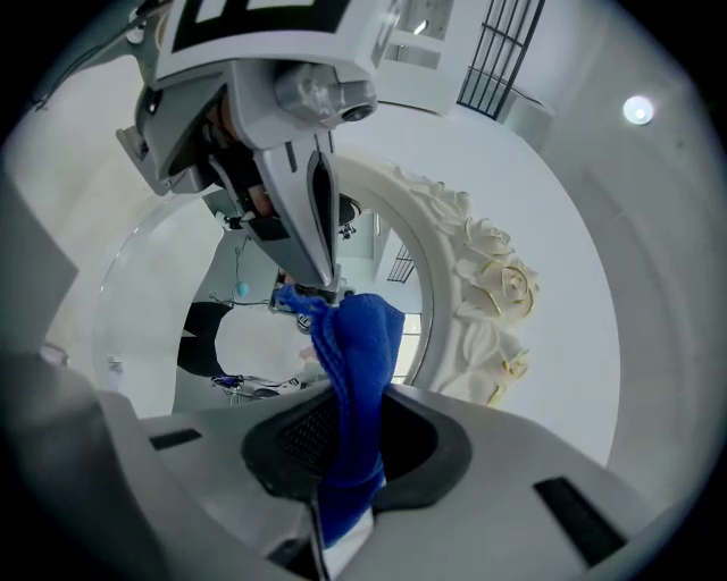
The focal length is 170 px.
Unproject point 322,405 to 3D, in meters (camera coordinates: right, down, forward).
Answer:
(-0.020, 0.053, 0.071)

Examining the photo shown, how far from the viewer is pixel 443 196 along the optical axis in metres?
0.161

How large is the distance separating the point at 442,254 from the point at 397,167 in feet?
0.462

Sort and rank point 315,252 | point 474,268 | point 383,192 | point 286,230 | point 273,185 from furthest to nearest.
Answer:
point 383,192 > point 474,268 > point 315,252 > point 286,230 > point 273,185

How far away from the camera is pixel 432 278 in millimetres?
159

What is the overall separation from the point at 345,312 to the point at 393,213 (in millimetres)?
167

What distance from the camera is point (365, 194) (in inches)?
9.04

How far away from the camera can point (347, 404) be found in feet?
0.260

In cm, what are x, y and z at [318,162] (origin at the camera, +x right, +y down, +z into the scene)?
(-2.7, -7.8, 8.7)

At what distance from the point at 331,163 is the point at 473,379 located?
16.7 centimetres

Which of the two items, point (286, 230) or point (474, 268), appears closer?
point (286, 230)

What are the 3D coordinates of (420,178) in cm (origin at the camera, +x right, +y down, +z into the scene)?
(7.1, -14.2, 18.4)

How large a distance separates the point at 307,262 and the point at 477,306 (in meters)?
0.120

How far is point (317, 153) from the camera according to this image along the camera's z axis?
0.253ft

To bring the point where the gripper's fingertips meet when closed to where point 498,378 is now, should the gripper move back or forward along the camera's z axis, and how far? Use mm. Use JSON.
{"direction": "back", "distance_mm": 23}

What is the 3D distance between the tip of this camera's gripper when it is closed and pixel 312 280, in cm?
6.8

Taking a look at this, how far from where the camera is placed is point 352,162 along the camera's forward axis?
208 millimetres

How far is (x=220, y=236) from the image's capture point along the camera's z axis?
68.5 cm

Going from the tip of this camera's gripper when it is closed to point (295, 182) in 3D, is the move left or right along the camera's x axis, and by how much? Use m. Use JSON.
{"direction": "left", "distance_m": 0.023}

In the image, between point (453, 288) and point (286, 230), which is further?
point (453, 288)

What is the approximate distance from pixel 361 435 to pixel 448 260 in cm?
14.2

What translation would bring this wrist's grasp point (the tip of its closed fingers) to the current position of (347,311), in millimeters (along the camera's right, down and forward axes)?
(-3, -42, -8)

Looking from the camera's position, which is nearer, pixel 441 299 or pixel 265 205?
pixel 265 205

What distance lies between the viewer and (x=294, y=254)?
0.091m

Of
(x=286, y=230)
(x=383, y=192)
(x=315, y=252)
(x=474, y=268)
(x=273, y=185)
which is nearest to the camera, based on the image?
(x=273, y=185)

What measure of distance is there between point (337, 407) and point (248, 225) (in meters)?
0.106

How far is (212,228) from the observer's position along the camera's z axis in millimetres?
609
